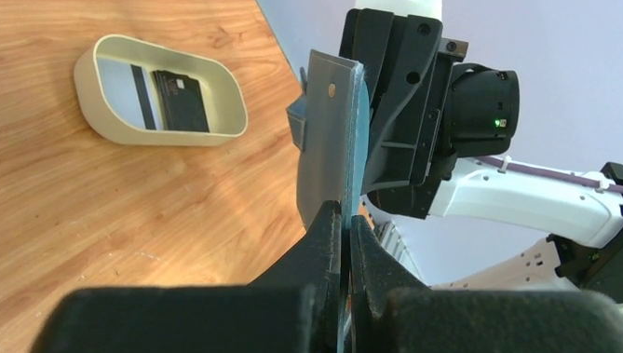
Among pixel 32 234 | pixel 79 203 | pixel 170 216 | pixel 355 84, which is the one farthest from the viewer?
pixel 170 216

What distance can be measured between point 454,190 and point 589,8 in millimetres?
481

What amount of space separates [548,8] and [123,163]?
2.162ft

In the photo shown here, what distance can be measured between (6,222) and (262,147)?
1.089 feet

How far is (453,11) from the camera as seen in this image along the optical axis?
2.208 feet

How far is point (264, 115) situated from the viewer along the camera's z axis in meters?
0.634

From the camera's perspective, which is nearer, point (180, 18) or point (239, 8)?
point (180, 18)

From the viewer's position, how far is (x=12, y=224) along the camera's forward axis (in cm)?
32.3

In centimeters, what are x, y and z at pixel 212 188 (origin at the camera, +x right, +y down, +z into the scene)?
(-11.7, 1.4, 49.8)

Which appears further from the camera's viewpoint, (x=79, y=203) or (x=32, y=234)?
(x=79, y=203)

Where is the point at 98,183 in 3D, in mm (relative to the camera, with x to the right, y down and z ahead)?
(-194, 7, 387)

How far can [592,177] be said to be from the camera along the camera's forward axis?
0.360 metres

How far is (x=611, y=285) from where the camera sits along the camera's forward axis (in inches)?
14.70

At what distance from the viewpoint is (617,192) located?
1.168 feet

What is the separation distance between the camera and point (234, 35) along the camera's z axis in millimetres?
638

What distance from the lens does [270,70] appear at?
69.1 cm

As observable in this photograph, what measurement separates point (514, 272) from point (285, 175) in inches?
13.71

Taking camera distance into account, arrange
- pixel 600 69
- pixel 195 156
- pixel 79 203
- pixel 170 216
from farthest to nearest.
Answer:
pixel 600 69
pixel 195 156
pixel 170 216
pixel 79 203

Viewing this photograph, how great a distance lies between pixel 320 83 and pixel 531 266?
1.374ft

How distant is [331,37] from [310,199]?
68.9cm

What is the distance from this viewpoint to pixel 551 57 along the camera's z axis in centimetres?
63.9

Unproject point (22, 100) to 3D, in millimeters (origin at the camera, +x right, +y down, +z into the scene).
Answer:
(-241, -64, 358)

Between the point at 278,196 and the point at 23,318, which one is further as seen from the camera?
the point at 278,196
